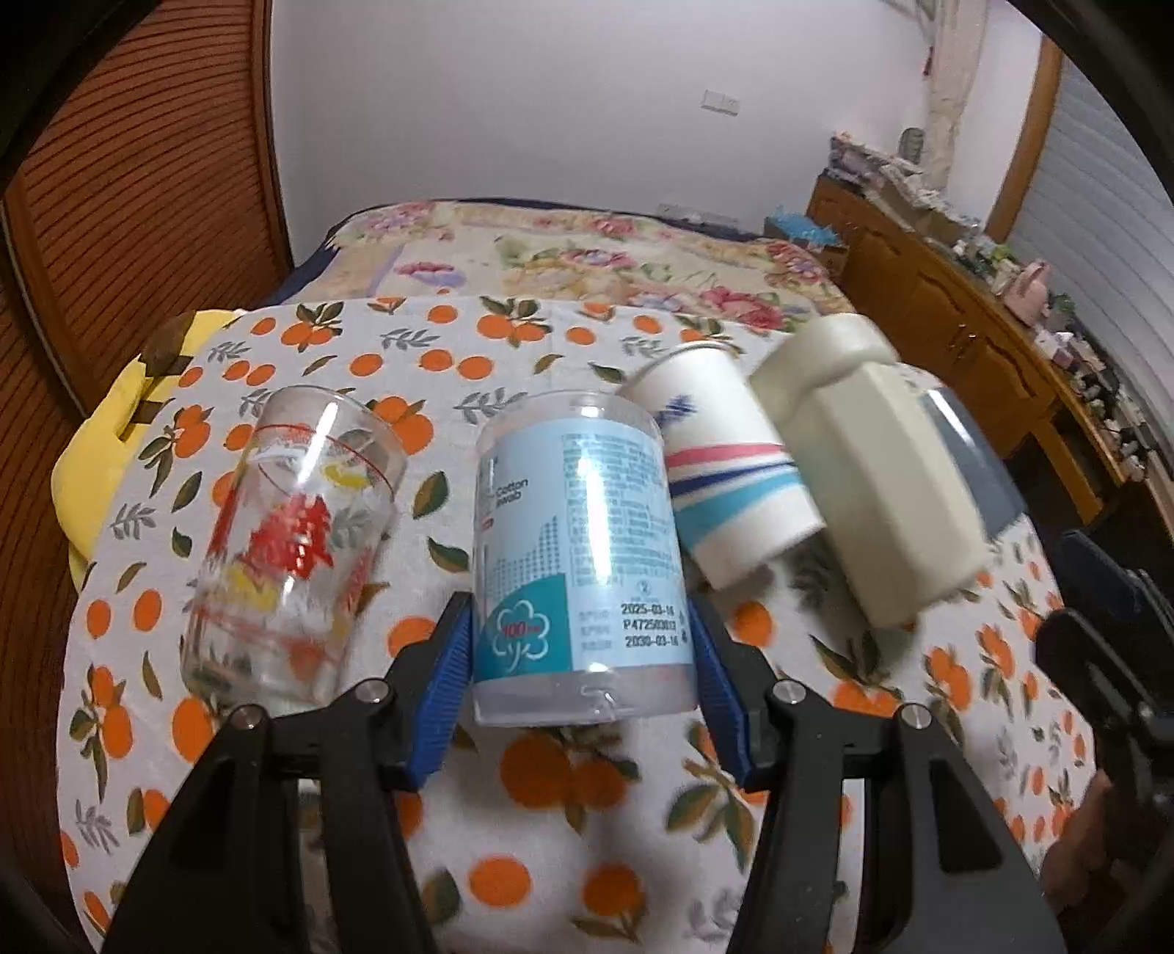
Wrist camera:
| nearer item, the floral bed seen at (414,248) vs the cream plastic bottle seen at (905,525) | cream plastic bottle |
